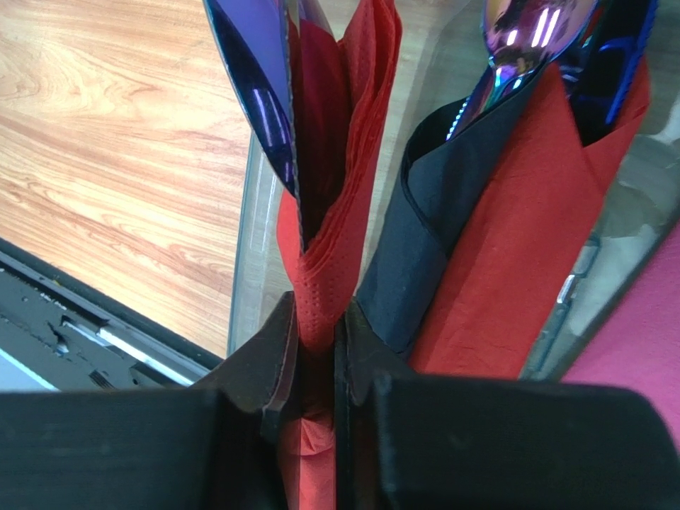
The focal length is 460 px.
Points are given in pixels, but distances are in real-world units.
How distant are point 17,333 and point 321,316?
525 mm

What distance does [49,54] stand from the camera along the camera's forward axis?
328 millimetres

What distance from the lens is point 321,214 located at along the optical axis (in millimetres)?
106

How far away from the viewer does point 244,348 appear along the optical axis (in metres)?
0.098

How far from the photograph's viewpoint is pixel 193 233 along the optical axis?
0.319m

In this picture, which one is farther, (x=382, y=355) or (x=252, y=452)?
(x=382, y=355)

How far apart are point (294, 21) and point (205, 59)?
197 millimetres

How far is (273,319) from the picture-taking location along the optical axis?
119 mm

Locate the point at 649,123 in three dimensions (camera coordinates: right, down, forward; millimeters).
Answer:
(117, -50, 177)

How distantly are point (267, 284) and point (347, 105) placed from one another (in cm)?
11.8

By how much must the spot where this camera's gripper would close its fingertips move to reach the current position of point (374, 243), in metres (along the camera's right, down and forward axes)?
(0.027, -0.023, 0.103)

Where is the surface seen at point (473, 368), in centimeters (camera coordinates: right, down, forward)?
(6.3, 5.4, 21.9)

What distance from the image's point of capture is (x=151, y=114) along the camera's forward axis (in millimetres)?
302

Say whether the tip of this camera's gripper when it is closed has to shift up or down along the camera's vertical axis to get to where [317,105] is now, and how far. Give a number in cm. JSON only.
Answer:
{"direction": "up", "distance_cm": 5.0}

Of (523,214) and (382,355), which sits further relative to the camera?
(523,214)

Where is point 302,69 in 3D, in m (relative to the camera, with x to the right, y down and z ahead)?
(-0.008, -0.040, 0.098)

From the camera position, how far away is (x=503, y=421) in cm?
3.3

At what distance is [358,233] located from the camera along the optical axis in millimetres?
114

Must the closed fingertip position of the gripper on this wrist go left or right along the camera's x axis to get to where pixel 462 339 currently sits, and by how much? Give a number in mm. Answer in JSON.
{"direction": "right", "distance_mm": 66}

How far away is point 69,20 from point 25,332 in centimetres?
33.8

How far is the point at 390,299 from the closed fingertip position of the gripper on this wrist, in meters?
0.076

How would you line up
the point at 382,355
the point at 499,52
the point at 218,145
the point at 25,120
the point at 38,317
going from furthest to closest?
the point at 38,317 → the point at 25,120 → the point at 218,145 → the point at 499,52 → the point at 382,355

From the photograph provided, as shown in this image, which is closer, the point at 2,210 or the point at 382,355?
the point at 382,355

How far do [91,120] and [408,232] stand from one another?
267 mm

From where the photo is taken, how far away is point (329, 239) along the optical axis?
0.106 metres

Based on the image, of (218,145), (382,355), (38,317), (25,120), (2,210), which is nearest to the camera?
(382,355)

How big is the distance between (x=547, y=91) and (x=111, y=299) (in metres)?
0.375
